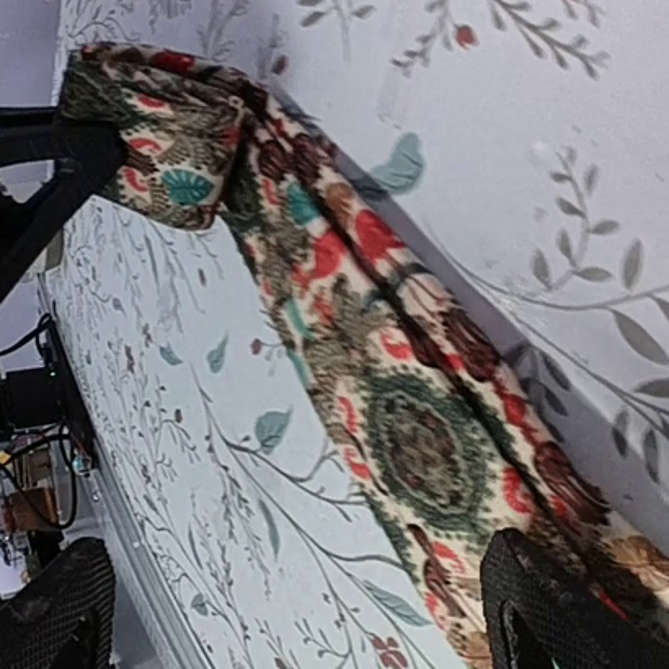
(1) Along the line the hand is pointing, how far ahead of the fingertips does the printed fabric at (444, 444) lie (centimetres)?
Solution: 2.4
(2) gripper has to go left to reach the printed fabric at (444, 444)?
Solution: No
